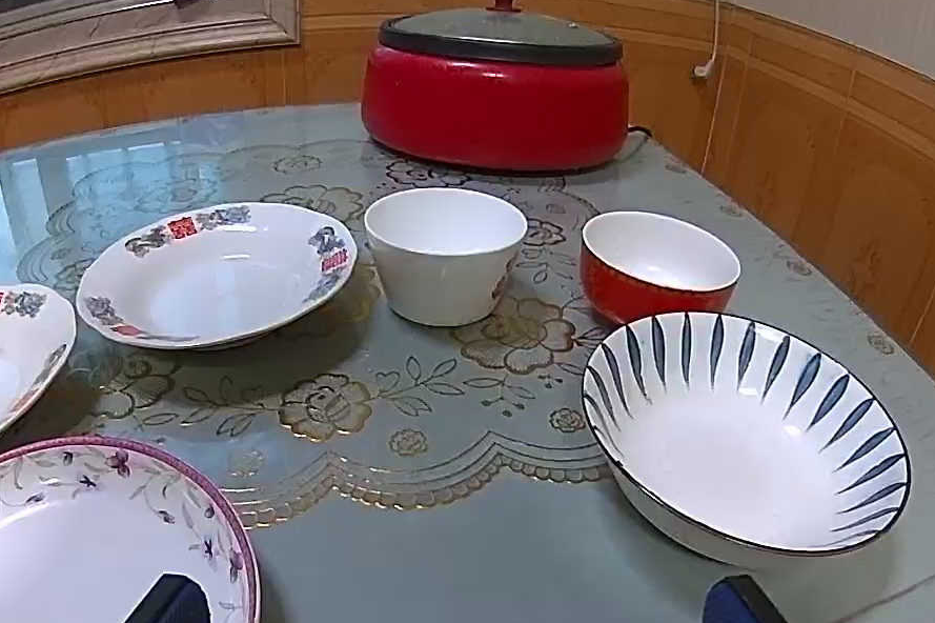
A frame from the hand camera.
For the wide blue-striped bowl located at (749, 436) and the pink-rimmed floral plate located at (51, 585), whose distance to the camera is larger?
the wide blue-striped bowl

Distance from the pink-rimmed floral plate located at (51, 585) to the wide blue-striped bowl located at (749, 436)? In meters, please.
~0.373 m

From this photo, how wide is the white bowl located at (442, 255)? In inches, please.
~3.5 in

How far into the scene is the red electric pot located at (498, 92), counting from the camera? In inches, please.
~23.4 in

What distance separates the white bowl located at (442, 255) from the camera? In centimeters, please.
~37.6 cm

